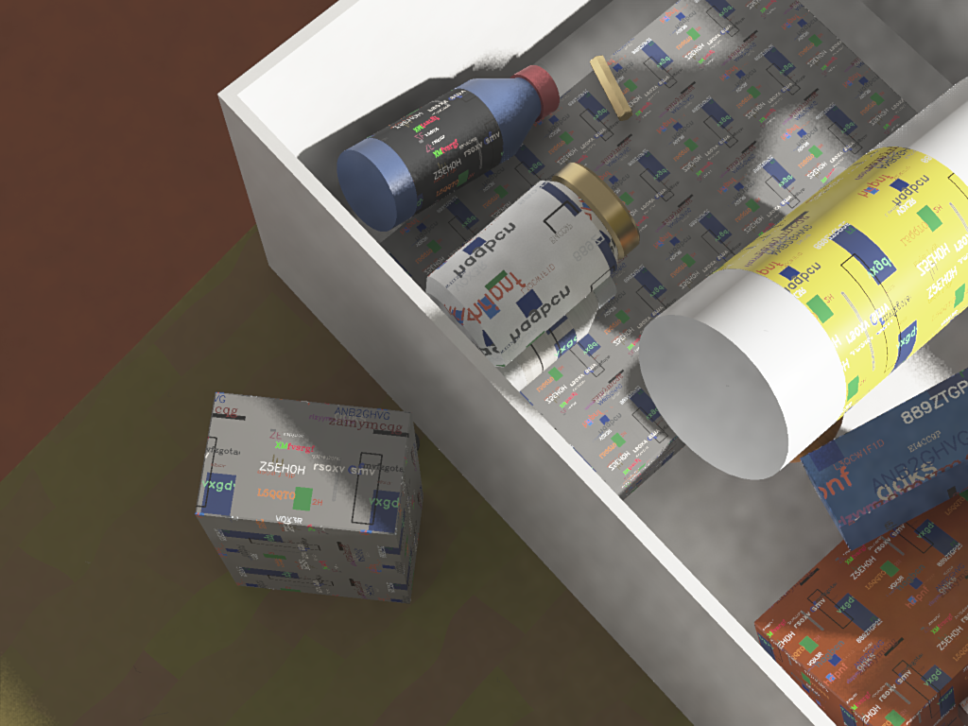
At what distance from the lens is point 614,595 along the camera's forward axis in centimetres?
96.0

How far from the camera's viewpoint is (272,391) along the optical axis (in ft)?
3.583

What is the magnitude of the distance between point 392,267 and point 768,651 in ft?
0.996

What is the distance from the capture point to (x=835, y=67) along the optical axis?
1.094 m

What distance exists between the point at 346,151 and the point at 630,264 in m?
0.175

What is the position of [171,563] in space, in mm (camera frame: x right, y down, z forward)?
(-178, 114, 1058)

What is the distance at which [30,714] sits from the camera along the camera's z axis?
3.380ft

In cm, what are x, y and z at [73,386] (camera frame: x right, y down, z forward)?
(-45.1, 2.5, 203.7)

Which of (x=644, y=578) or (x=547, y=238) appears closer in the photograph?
(x=644, y=578)

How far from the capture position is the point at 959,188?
86.3cm

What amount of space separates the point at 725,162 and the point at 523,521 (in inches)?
9.47

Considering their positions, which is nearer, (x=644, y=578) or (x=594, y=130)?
(x=644, y=578)

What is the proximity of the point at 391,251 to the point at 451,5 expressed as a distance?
14.3cm

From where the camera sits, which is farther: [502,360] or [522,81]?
[522,81]

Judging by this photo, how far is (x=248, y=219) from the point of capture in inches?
82.77

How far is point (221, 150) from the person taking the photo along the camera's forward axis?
2.131 meters

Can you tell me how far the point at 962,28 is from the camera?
110.3 centimetres

